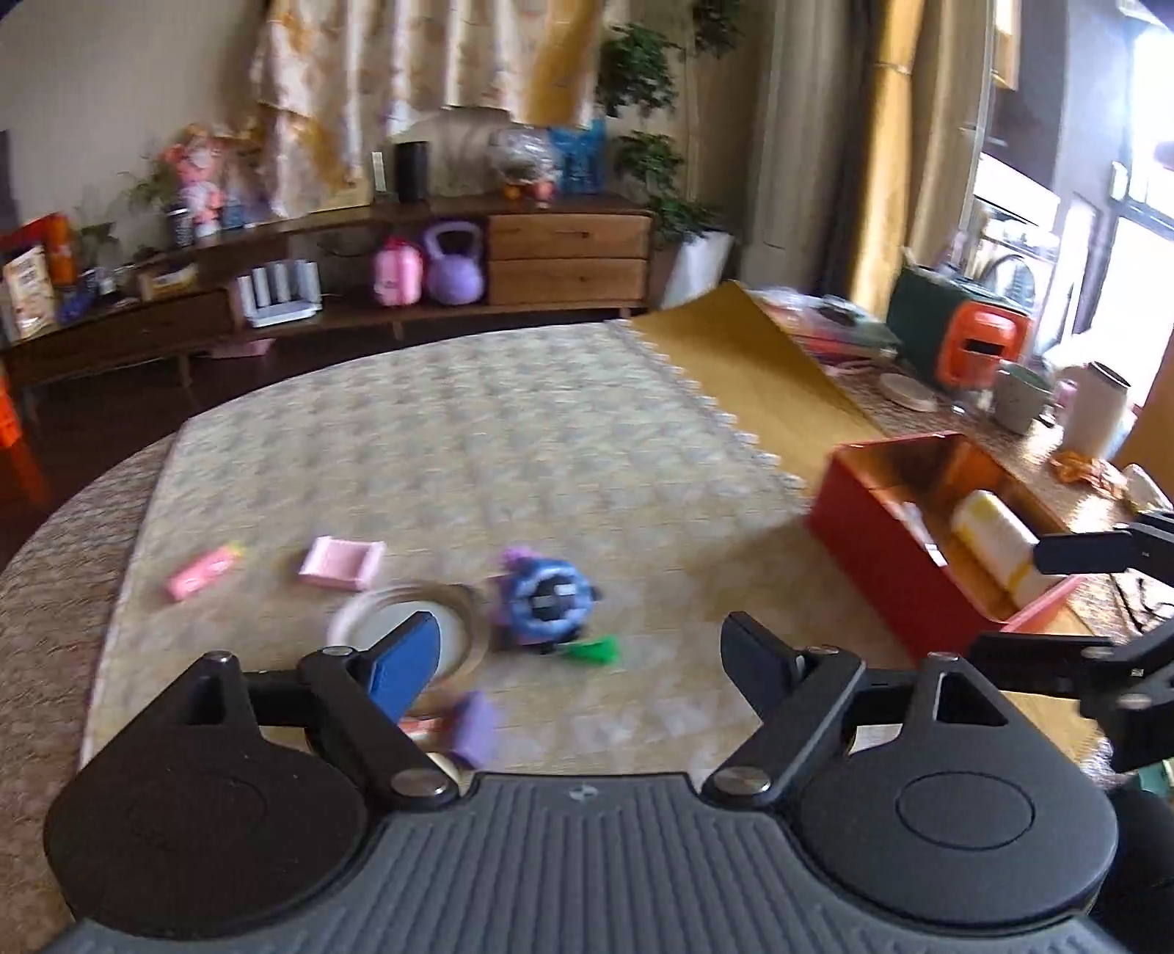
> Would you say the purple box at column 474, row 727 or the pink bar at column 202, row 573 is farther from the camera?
the pink bar
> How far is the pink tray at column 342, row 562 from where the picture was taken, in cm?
around 33.1 cm
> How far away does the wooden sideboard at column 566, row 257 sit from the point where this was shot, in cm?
around 159.1 cm
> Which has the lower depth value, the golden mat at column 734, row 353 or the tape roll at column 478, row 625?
the tape roll
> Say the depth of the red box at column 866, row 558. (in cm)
around 32.9 cm
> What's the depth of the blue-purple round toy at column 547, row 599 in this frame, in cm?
around 27.4 cm
